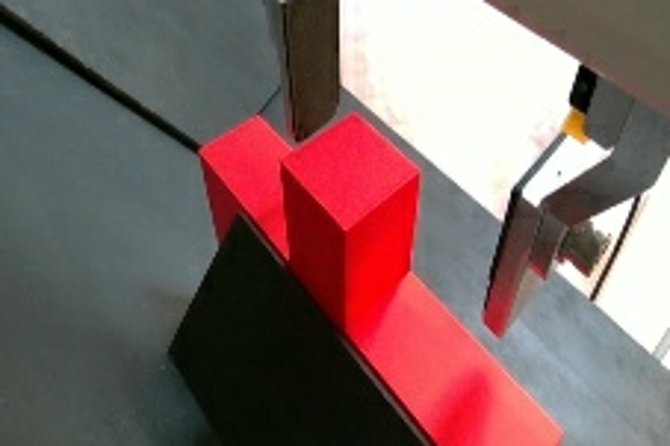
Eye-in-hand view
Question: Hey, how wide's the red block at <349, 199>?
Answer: approx. 4.8cm

